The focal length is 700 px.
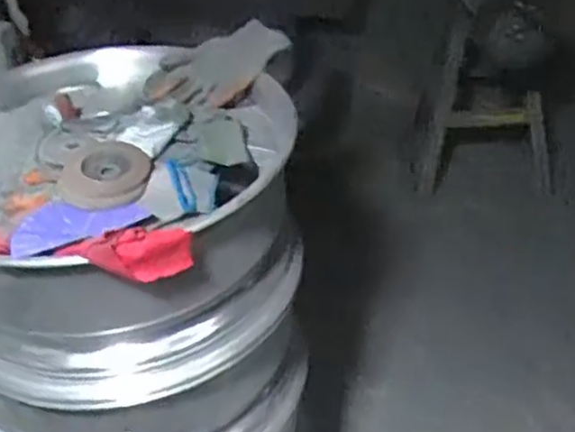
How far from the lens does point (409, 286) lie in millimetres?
1972

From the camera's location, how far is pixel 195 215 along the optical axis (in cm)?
76.7

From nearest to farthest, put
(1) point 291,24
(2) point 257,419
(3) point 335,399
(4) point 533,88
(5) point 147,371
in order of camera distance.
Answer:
(5) point 147,371 < (2) point 257,419 < (3) point 335,399 < (4) point 533,88 < (1) point 291,24

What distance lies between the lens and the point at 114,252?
0.680 m

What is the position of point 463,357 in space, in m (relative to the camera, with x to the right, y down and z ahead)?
(0.511, 0.410, 2.029)

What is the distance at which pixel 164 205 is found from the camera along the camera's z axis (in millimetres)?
768

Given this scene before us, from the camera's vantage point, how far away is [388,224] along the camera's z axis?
1925 mm

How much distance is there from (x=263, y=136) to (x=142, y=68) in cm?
22.1

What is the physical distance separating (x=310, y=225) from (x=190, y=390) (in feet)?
3.387

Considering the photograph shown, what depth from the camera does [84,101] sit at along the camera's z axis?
39.70 inches

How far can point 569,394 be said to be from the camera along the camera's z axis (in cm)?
207.8

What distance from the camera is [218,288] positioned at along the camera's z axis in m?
0.814

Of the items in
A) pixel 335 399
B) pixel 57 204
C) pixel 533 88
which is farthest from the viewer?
pixel 533 88

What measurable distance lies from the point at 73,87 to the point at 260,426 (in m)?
0.560

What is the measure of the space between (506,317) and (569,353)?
239 millimetres

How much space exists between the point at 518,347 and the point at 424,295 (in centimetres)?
34.6

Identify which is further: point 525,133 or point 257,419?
point 525,133

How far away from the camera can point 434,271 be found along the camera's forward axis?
1962 millimetres

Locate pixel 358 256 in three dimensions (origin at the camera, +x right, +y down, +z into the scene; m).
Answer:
(0.196, 0.112, 1.935)

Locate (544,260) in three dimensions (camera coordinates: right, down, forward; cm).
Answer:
(72.5, 12.4, 196.4)

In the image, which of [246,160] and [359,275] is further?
[359,275]

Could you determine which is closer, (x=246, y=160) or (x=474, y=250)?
(x=246, y=160)

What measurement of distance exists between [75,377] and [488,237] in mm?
1390
